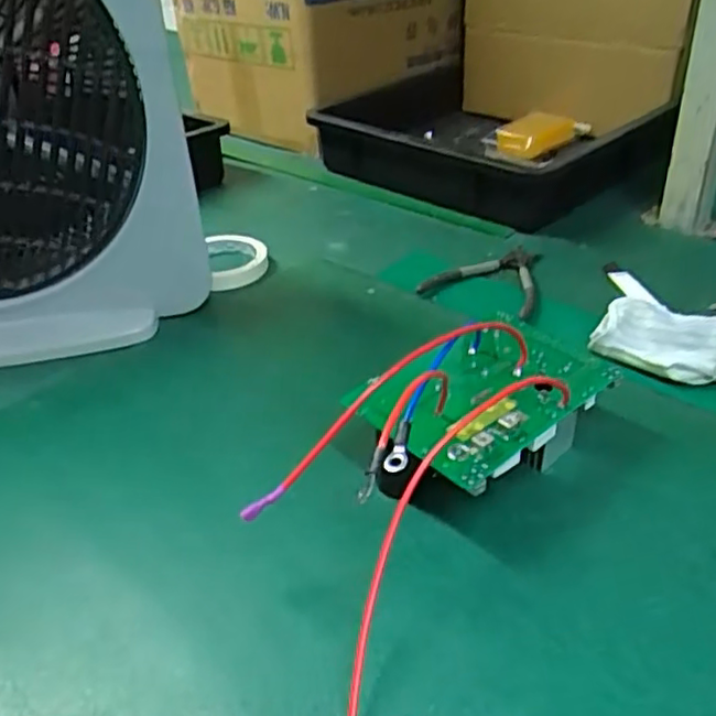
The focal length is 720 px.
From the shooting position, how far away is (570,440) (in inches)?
19.44

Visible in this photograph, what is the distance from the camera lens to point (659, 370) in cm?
54.7

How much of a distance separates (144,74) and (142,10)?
0.054 m

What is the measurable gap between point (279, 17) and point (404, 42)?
0.198m

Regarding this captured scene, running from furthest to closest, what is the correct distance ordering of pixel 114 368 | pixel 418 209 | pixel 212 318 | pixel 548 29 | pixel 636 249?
pixel 548 29
pixel 418 209
pixel 636 249
pixel 212 318
pixel 114 368

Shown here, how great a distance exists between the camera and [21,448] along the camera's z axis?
51.2cm

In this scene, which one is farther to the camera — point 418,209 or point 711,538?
point 418,209

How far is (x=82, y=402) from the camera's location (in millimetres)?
565

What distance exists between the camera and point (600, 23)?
973 millimetres

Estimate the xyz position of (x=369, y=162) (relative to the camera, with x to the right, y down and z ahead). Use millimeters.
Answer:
(14, -239, 880)

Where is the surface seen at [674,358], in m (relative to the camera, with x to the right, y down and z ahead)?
(0.243, 0.000, 0.552)

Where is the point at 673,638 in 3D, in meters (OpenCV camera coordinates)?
(0.160, 0.142, 0.365)

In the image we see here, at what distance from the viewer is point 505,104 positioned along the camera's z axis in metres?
1.048

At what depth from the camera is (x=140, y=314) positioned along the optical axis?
25.40 inches

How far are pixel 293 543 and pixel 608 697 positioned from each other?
0.188 m

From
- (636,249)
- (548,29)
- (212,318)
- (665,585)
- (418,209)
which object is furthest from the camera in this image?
(548,29)

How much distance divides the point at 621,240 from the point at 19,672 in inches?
26.01

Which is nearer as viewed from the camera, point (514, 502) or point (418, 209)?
point (514, 502)

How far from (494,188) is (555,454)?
39.3 centimetres

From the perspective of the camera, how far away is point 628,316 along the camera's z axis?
0.582 m

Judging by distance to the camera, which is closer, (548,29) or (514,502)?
(514,502)

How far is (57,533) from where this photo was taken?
442 millimetres

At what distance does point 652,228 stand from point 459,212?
211 millimetres
